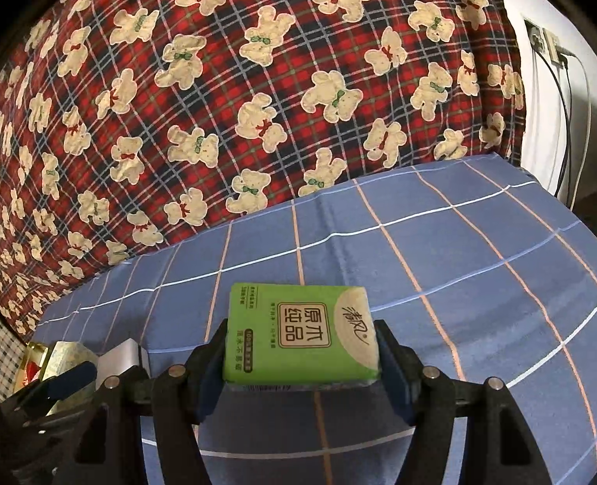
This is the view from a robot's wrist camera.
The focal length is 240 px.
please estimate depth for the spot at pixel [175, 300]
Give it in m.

0.238 meters

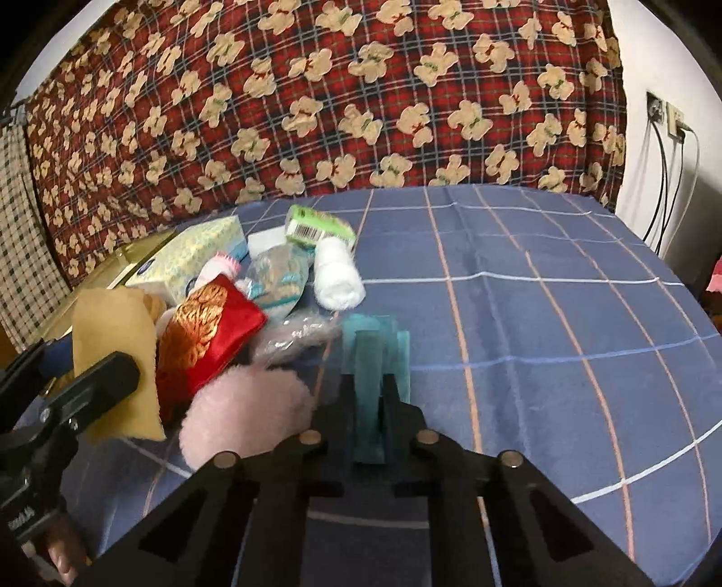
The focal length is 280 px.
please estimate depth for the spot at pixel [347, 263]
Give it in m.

0.225 meters

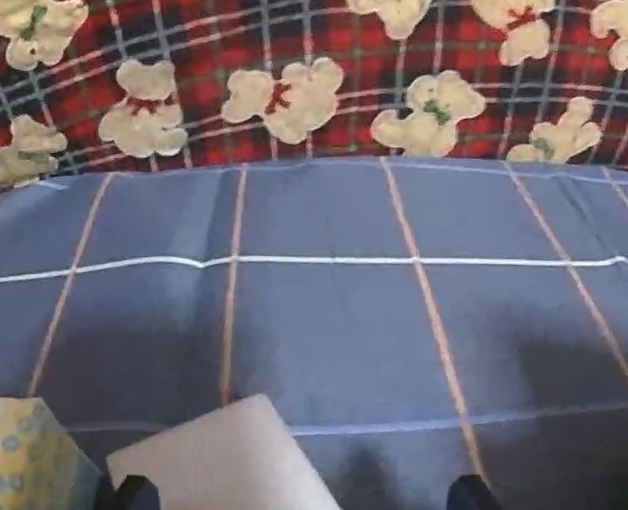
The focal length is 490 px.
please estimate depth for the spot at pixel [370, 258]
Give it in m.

0.242 meters

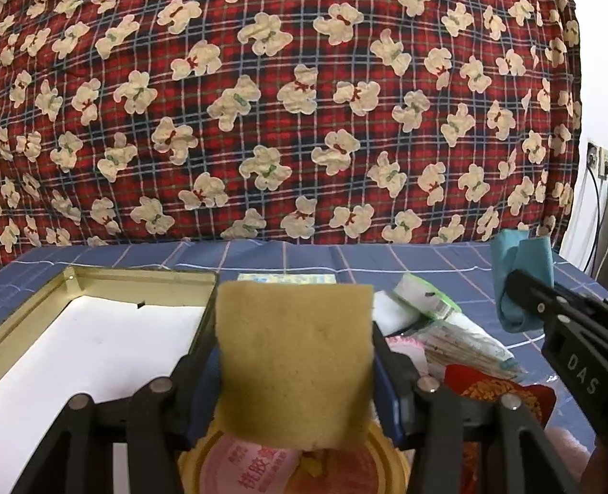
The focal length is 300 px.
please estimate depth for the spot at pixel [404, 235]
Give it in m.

0.518 meters

